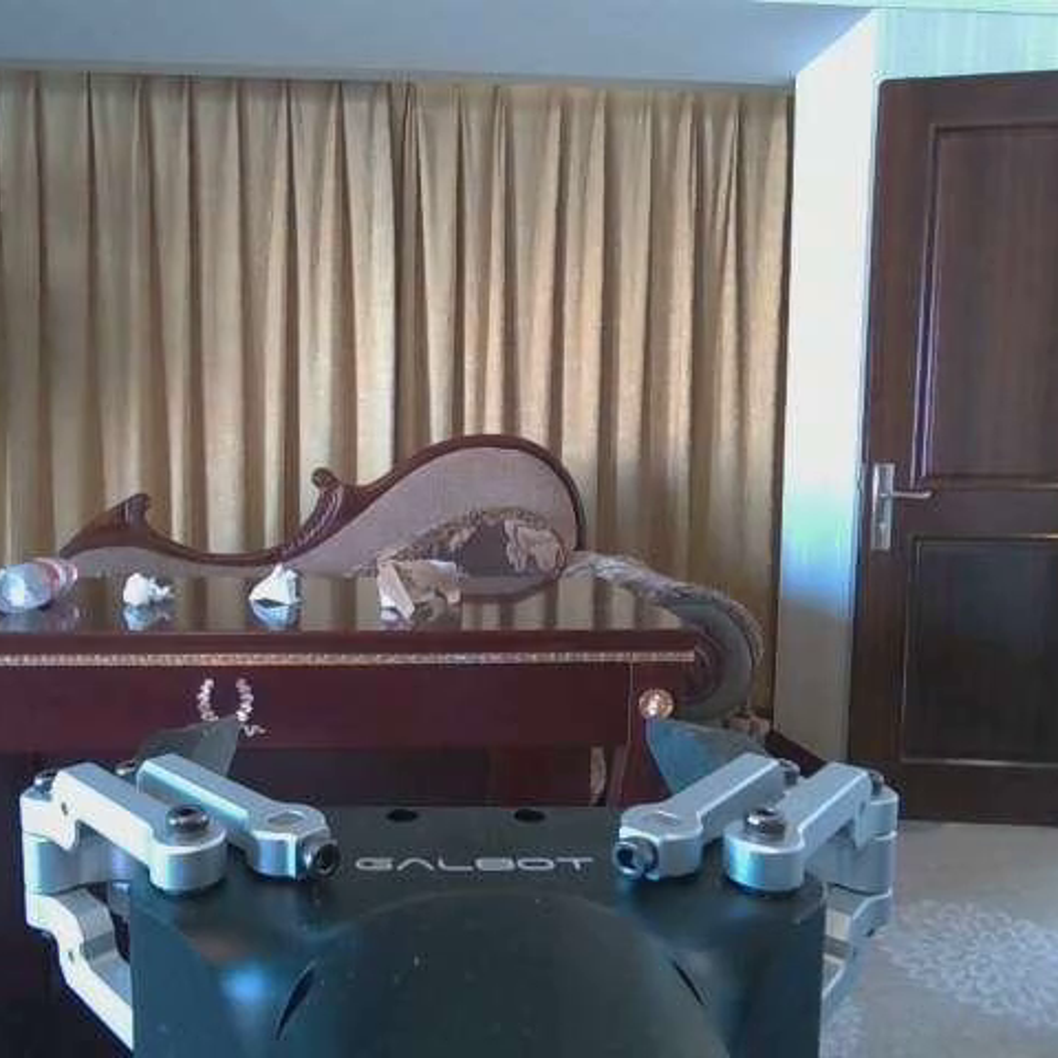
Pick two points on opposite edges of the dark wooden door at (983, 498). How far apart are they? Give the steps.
Actual span ~ 198.9 cm
Edge pixels: (983, 78), (983, 821)
Apparent span = 821 - 78 = 743 px
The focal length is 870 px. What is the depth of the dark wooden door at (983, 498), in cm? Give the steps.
Distance from the camera = focal length * actual span / apparent span = 870 * 198.9 / 743 = 232.9 cm
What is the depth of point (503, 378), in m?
3.24
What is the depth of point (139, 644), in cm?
104.9
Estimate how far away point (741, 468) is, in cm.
333.1
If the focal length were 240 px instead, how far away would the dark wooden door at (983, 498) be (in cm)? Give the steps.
Distance from the camera = focal length * actual span / apparent span = 240 * 198.9 / 743 = 64.2 cm
